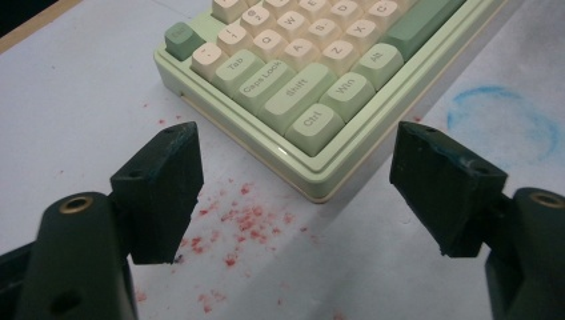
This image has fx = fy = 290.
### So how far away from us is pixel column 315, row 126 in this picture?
12.6 cm.

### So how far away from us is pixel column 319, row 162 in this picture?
12.5 cm.

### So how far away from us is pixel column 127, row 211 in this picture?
7.3 cm.

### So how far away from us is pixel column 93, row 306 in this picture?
4.7 cm.

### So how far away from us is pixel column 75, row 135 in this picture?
20.0 cm.

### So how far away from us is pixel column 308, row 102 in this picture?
13.7 cm.

